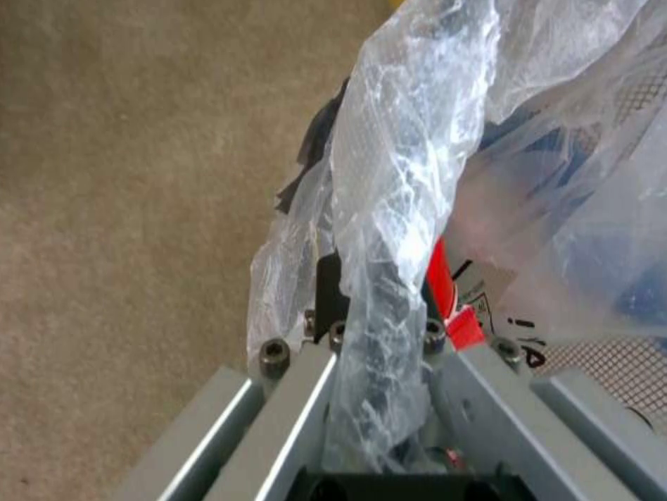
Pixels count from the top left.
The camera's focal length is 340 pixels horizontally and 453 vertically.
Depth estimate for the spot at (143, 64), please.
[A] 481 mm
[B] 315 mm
[A] 481 mm
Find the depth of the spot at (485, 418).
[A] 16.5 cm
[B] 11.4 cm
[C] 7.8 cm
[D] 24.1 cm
[C] 7.8 cm
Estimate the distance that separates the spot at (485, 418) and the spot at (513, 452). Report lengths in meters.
0.009 m
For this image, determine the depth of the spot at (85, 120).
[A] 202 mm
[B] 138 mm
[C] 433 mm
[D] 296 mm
[C] 433 mm
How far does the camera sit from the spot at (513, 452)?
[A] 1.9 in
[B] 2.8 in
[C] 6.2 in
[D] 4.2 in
[B] 2.8 in
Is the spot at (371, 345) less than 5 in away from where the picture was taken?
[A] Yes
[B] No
[A] Yes
